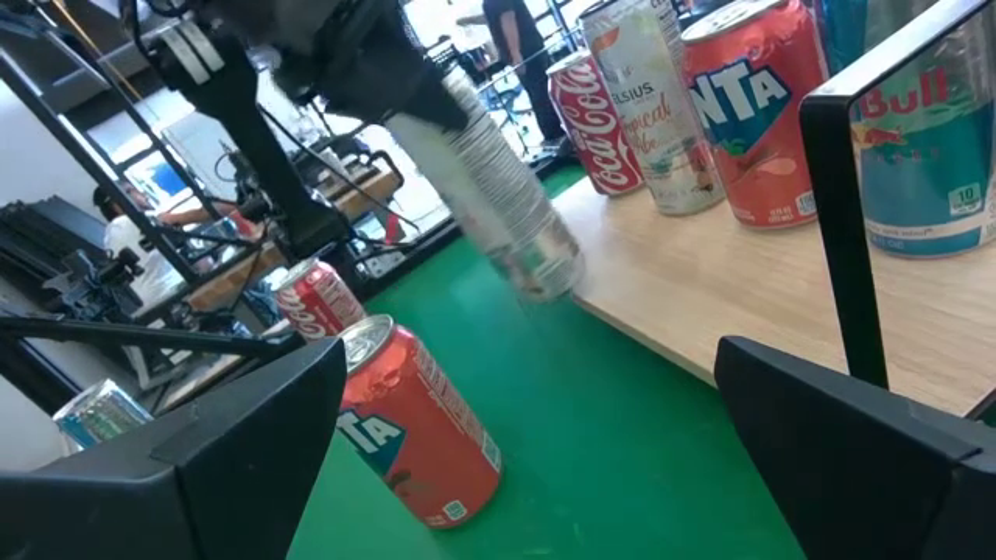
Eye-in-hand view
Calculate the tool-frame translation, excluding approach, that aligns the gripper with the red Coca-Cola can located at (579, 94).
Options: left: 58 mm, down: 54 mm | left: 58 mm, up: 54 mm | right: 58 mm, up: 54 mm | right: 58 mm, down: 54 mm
right: 58 mm, up: 54 mm
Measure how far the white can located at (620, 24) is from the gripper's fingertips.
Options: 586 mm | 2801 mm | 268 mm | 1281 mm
268 mm
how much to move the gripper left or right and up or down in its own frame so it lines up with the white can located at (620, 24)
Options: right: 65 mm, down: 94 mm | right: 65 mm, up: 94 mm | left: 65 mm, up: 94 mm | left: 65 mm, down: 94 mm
right: 65 mm, up: 94 mm
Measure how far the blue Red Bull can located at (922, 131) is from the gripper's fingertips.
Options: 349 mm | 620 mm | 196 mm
196 mm
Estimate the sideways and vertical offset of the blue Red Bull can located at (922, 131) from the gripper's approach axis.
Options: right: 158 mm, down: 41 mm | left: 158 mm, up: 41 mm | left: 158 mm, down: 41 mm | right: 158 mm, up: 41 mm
right: 158 mm, up: 41 mm
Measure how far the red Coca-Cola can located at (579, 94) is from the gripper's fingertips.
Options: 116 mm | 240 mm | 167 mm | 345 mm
345 mm
